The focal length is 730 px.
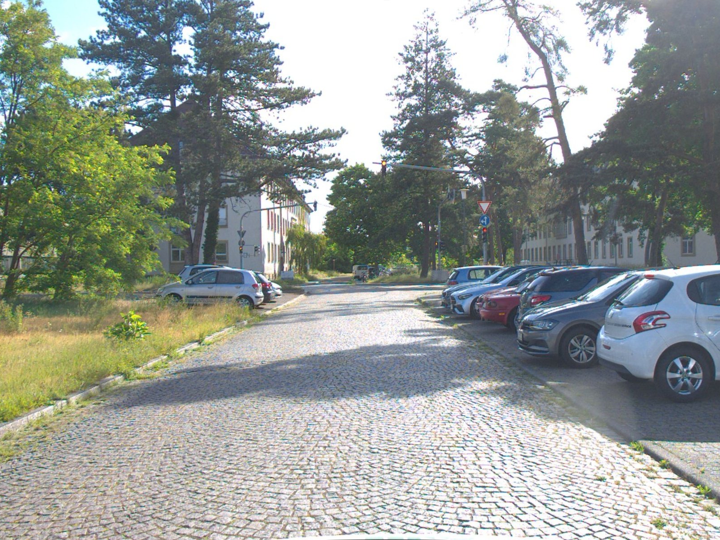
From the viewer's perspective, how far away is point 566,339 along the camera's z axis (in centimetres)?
1108

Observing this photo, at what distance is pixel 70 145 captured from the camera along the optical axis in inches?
1004

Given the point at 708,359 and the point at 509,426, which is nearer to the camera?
the point at 509,426

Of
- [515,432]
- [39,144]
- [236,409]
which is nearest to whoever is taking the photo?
[515,432]

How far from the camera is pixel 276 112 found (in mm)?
47613

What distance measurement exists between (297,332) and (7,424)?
10071mm

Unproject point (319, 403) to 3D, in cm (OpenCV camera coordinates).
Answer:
(-45, 144, 820)

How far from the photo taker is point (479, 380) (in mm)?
9961

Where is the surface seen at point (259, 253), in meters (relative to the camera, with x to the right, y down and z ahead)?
(-10.24, -1.65, 74.85)

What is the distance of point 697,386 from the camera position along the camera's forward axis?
26.7 feet

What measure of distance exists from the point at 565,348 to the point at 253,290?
1642 centimetres

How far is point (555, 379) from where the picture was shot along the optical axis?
10.1m

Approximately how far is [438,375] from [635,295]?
295 cm

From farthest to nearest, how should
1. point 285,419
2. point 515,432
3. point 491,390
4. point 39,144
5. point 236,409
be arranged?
point 39,144 → point 491,390 → point 236,409 → point 285,419 → point 515,432

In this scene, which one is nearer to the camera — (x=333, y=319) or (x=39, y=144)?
(x=333, y=319)

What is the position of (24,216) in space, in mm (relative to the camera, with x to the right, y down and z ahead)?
(-11638, -1765, 25622)

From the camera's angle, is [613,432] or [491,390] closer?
[613,432]

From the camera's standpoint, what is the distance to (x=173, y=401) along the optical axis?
8.70 metres

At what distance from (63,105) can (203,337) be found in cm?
1352

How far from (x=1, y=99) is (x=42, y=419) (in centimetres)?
1945

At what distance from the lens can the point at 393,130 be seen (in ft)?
232

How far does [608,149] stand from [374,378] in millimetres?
19725

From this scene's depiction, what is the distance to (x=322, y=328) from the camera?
18456 millimetres
